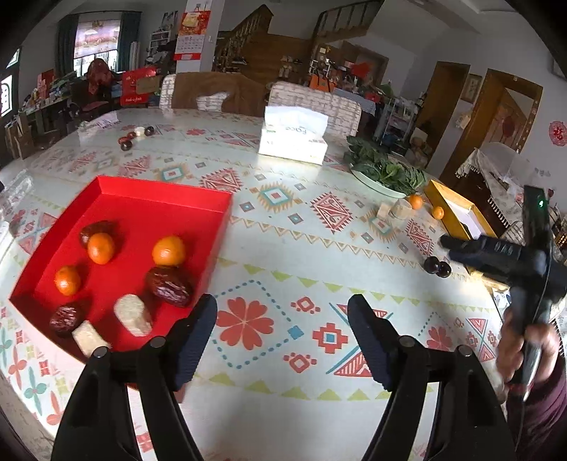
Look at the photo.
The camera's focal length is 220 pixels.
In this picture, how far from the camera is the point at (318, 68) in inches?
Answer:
79.7 inches.
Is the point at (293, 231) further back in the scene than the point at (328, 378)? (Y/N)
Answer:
Y.
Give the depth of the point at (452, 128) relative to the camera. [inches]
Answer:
78.8 inches.
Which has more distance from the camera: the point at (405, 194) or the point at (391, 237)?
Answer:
The point at (405, 194).
